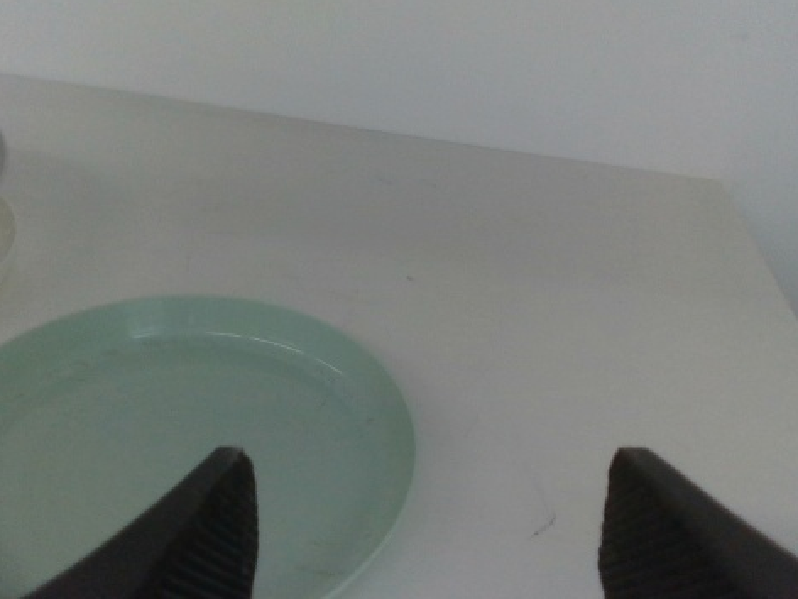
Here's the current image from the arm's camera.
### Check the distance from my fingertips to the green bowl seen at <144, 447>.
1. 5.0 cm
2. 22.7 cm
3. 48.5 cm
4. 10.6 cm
2

